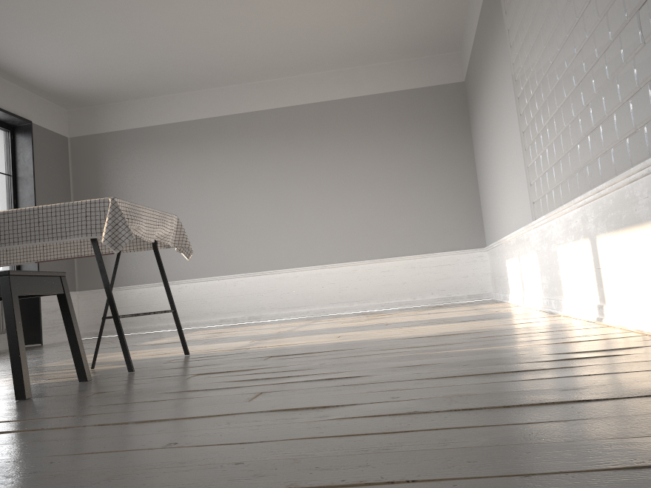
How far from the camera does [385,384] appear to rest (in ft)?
5.91

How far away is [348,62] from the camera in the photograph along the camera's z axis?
25.7 ft

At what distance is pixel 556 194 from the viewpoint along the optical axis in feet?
11.8

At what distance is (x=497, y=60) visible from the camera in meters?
5.21

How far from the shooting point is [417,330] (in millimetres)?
3758

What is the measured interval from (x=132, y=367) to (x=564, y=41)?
249 centimetres

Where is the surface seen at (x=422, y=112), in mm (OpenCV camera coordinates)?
(1181, -1595, 7895)

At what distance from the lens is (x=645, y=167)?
2.24 meters

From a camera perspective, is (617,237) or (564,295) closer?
(617,237)

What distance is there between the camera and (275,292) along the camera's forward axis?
8.02m

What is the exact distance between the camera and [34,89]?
7651 millimetres

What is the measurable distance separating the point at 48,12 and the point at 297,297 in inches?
162

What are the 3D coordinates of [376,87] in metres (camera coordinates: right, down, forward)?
(0.63, -1.93, 8.00)

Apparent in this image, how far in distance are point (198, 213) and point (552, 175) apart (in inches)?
213

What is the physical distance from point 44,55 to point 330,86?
329cm

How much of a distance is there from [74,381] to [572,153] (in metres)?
2.50

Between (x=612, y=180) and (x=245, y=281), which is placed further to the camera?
(x=245, y=281)

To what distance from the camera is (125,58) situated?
7.01 meters

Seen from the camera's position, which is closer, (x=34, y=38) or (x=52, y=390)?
(x=52, y=390)

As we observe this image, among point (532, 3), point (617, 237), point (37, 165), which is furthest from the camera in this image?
point (37, 165)

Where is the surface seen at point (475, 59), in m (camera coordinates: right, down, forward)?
(1.52, -1.88, 6.59)

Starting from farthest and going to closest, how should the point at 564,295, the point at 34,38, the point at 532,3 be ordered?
the point at 34,38 → the point at 564,295 → the point at 532,3

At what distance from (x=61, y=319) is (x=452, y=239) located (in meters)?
4.81
